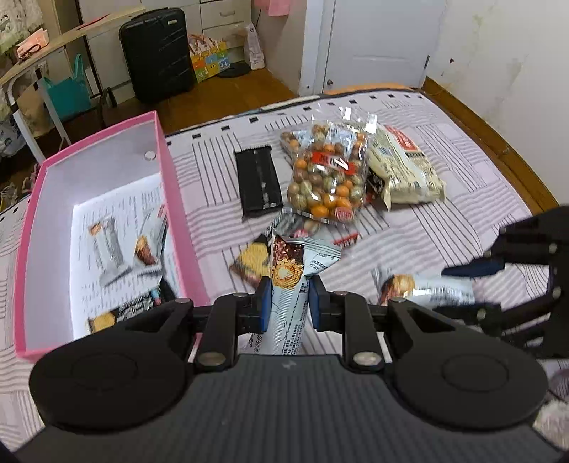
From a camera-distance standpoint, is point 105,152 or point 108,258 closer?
point 108,258

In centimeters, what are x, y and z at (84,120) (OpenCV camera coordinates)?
(-106.8, -52.8, 100.9)

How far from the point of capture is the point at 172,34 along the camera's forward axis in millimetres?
1038

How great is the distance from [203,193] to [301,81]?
1177mm

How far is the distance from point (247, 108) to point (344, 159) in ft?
3.65

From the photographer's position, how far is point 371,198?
13.99 inches

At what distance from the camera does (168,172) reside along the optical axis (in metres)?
0.30

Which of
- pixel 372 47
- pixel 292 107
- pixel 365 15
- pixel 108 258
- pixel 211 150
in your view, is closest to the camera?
pixel 108 258

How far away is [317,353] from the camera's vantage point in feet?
0.82

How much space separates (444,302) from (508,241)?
0.268ft

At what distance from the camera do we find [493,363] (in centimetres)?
4.6

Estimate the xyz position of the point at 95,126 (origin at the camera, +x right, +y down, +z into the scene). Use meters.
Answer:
(-0.991, -0.485, 1.041)

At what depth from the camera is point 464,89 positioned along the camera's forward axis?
4.214 ft

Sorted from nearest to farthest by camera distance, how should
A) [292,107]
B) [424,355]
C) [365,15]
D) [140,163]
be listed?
[424,355], [140,163], [292,107], [365,15]

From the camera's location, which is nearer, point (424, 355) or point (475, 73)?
point (424, 355)

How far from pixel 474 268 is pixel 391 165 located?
0.19 m

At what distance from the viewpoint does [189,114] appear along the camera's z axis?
124.5 cm

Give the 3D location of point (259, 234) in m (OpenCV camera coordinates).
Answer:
(-0.036, 0.017, 0.330)

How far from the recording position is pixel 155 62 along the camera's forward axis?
1.11 metres

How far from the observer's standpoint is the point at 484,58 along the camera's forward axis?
1.02 m

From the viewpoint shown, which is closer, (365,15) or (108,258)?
(108,258)

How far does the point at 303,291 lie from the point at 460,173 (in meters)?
0.43

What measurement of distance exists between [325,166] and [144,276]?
0.27 m
